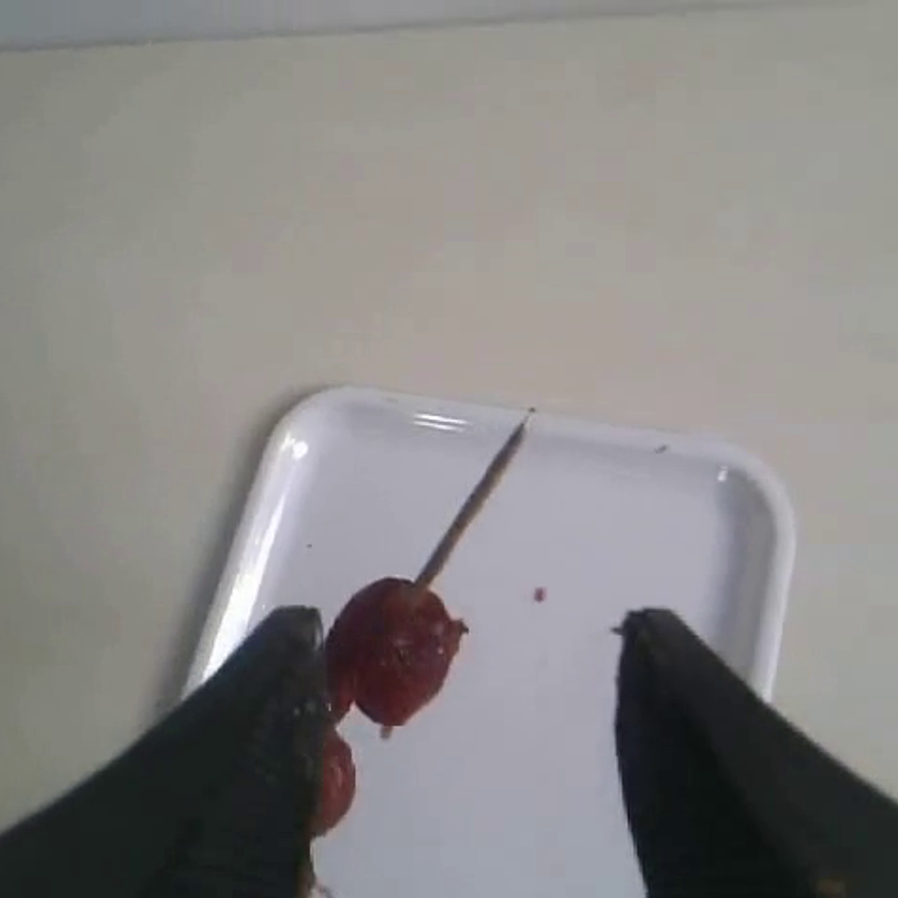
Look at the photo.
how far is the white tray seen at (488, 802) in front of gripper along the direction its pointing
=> 14.3cm
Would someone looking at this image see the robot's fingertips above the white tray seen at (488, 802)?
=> yes
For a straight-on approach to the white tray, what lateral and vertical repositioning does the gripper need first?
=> 0.8cm right; 15.4cm down
